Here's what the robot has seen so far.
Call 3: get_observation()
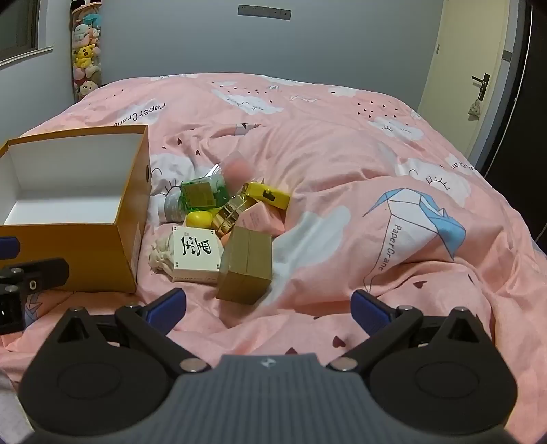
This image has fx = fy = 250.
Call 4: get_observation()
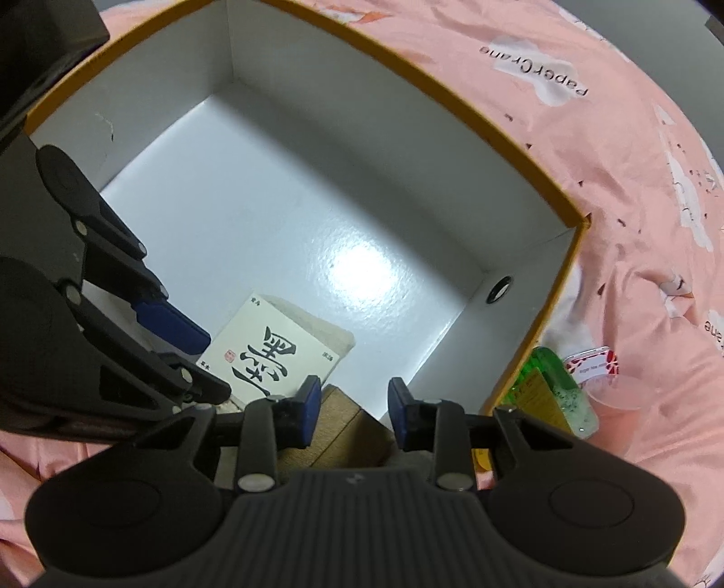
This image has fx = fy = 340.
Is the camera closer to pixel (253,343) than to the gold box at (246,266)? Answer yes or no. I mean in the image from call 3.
Yes.

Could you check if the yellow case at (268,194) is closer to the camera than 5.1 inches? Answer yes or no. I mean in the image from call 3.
No.

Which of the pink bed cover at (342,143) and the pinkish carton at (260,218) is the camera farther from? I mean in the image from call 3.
The pink bed cover is the more distant one.

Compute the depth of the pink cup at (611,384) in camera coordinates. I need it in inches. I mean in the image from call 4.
I'd say 8.6 inches.

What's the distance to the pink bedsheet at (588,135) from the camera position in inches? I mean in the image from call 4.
I'd say 12.0 inches.

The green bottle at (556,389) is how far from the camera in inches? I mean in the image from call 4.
The green bottle at (556,389) sits about 7.6 inches away.

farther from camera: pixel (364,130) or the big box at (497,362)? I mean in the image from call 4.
It would be pixel (364,130).

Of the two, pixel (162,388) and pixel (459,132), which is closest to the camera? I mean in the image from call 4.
The closer one is pixel (162,388).

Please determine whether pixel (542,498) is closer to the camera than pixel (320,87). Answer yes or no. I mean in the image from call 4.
Yes.

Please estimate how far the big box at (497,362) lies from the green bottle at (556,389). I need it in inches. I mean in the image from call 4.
roughly 3.6 inches

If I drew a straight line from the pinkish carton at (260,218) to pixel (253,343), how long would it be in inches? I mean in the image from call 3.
It comes to 5.7 inches.

